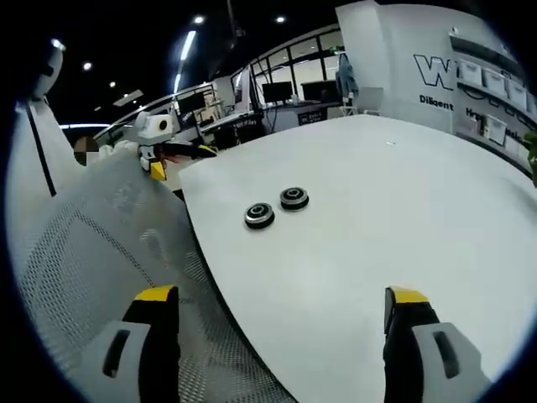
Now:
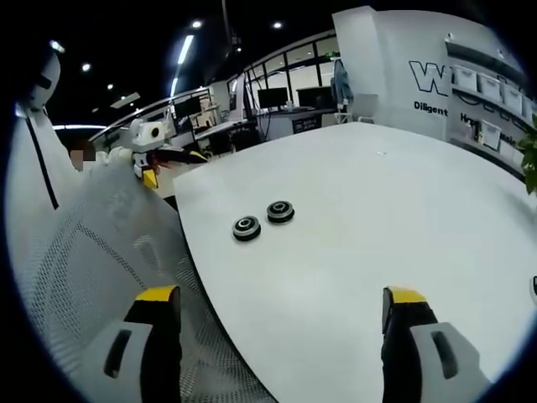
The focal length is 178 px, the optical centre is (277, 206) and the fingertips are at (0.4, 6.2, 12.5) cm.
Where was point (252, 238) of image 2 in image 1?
[265, 225]
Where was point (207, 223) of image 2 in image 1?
[216, 213]
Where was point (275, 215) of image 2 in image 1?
[289, 201]
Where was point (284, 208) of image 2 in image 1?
[298, 194]
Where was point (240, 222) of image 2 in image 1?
[252, 209]
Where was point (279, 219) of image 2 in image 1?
[294, 205]
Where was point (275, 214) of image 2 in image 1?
[289, 200]
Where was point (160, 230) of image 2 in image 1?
[168, 223]
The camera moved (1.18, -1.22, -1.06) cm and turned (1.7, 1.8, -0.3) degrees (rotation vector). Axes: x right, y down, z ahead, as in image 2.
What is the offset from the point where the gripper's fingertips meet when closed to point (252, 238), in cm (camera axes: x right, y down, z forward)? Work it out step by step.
Same point in image 1: (265, 225)
Lens distortion: small
With the camera's turn undone = (265, 225) rotated by (-1.7, -1.8, 0.3) degrees = (259, 230)
Disparity in y = 230 − 238 = -8 px, too small to triangulate
Depth ≈ 25.5 cm
Right of the camera = (x − centre x) × depth / focal length = (252 − 277) × 25.5 / 178 = -3.6 cm
Down from the camera = (y − centre y) × depth / focal length = (238 − 206) × 25.5 / 178 = 4.6 cm
From the fingertips = (right, down, depth) − fingertips = (-3.6, 4.6, 25.5) − (0.4, 6.2, 12.5) = (-4.0, -1.6, 13.0) cm
Would closing now pinch that exact spot? no
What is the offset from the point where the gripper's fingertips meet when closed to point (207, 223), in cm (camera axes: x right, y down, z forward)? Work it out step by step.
Same point in image 1: (216, 213)
Lens distortion: small
With the camera's turn undone = (216, 213) rotated by (-1.7, -1.8, 0.3) degrees = (210, 218)
Disparity in y = 218 − 223 = -5 px, too small to triangulate
Depth ≈ 31.2 cm
Right of the camera ≈ -12.9 cm
Down from the camera ≈ 3.3 cm
From the fingertips = (right, down, depth) − fingertips = (-12.9, 3.3, 31.2) − (0.4, 6.2, 12.5) = (-13.3, -2.9, 18.7) cm
Would closing now pinch that exact spot? no
